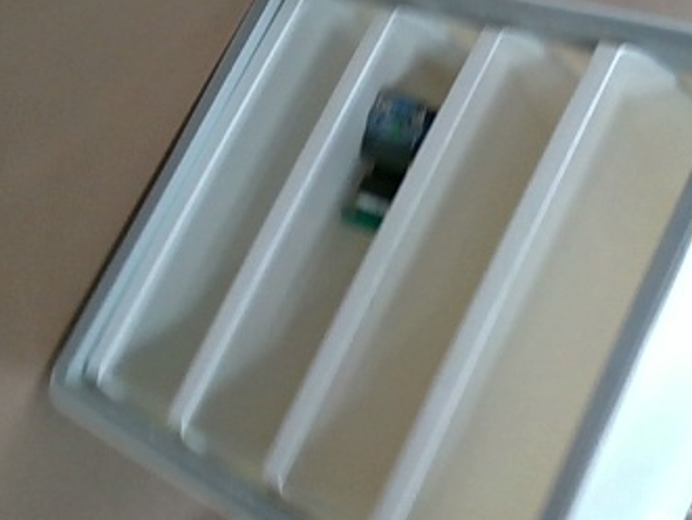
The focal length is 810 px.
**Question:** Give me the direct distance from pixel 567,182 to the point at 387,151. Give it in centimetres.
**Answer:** 12.2 centimeters

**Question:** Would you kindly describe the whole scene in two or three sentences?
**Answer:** A pale tray with a grey rim and long parallel dividers lies at an angle on a brown surface. One of its compartments holds small dark and green items that look like electronic parts, while the other visible compartments look empty. The picture is somewhat blurry, and there is a bright area at the lower right.

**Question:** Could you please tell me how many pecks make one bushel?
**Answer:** 4 pecks

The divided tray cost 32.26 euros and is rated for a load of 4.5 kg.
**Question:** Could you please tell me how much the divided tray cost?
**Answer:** 32.26 euros

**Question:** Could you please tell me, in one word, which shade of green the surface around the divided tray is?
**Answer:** Brown

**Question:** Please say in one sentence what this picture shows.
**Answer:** It shows a pale divided tray on a brown surface, with small dark and green items in one of its compartments.

